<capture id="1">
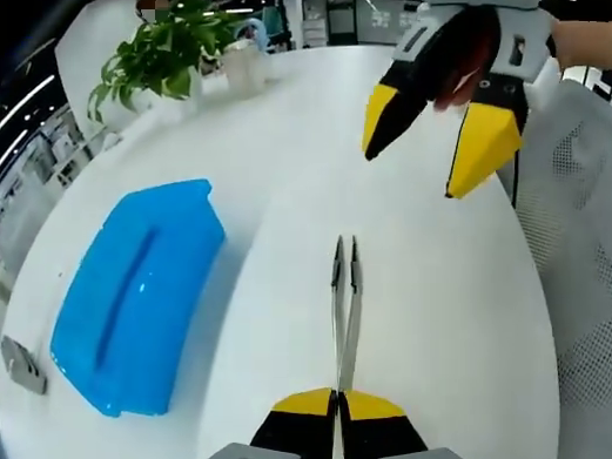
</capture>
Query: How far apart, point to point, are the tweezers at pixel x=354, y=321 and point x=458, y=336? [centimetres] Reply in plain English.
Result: Roughly 6.6 cm.
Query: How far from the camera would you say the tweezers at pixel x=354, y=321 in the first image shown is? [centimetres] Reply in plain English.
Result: Estimated at 13.8 cm.
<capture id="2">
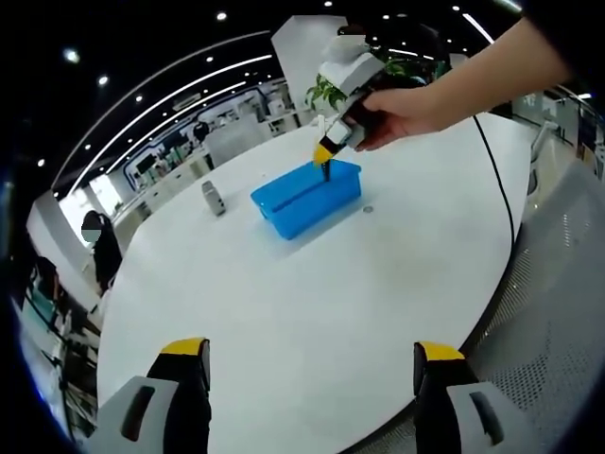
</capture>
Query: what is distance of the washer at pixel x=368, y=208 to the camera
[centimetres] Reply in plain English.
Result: 30.6 cm.
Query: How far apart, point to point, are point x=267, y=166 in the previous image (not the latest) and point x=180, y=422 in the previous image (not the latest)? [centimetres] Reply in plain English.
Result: It comes to 25.2 cm.
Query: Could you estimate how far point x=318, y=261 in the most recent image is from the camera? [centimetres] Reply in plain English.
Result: Its depth is about 25.7 cm.
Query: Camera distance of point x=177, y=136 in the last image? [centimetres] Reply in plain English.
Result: It's about 358.8 cm away.
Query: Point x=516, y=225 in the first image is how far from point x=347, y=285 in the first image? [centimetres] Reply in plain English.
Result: 16.5 cm
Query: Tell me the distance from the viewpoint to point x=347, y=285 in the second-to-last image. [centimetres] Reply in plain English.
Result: It's roughly 15.6 cm from the lens.
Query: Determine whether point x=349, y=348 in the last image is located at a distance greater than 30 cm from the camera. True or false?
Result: false
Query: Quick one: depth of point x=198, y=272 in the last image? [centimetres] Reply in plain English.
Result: Roughly 31.5 cm.
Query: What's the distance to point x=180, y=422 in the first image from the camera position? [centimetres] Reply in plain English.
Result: Depth: 10.9 cm.
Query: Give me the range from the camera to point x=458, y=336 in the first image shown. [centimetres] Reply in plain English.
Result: About 11.7 cm from the camera.
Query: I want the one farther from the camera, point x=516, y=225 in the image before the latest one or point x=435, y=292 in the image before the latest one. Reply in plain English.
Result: Point x=516, y=225 in the image before the latest one, I'd say.
